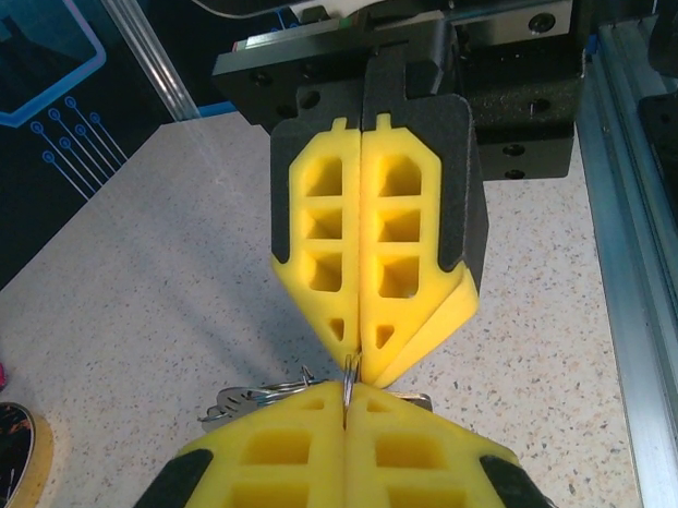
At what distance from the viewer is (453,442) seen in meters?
0.067

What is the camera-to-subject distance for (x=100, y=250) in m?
0.560

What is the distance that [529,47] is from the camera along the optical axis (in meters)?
0.109

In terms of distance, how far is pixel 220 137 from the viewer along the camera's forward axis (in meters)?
0.696

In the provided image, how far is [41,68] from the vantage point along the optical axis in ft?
2.035

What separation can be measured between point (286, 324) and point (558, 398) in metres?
0.216

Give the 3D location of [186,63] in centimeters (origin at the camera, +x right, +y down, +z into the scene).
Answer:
(-28.5, -35.7, 79.0)

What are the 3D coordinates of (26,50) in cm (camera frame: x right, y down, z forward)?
(-44.7, -29.1, 60.2)

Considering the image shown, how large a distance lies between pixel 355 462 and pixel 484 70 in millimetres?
106

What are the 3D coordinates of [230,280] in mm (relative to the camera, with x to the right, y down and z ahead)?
(-111, 27, 436)

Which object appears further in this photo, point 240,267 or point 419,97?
point 240,267

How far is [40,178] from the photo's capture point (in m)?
0.619

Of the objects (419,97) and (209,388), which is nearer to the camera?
(419,97)

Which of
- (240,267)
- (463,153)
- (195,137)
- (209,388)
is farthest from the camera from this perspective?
(195,137)

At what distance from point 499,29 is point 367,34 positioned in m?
0.033

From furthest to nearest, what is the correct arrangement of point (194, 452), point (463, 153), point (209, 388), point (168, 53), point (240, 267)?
point (168, 53), point (240, 267), point (209, 388), point (463, 153), point (194, 452)

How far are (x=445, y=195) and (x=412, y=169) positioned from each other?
0.011 meters

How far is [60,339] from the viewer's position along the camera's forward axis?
0.454 m

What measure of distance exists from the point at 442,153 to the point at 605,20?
2.107 ft

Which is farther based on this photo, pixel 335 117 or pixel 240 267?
pixel 240 267

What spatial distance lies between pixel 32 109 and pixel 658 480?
0.796 m

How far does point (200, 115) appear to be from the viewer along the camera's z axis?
853 millimetres

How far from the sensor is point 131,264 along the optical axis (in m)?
0.514
